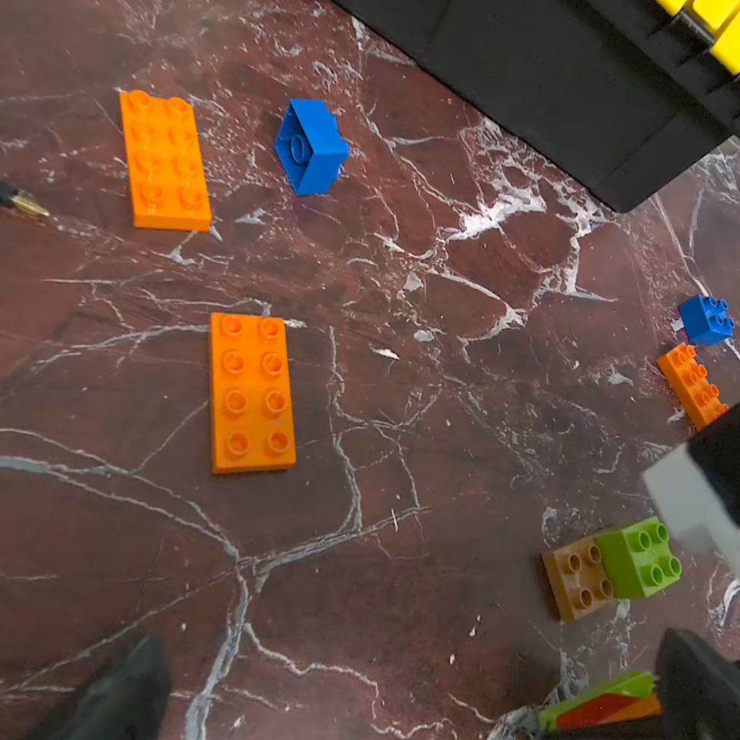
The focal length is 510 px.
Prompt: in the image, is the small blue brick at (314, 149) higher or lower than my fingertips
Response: higher

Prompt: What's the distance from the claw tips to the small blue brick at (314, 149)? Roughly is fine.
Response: roughly 22 centimeters

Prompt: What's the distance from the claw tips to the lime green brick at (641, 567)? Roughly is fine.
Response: roughly 21 centimeters

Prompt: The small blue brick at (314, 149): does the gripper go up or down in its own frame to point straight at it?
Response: up

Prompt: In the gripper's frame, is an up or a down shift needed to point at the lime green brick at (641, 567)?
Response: down

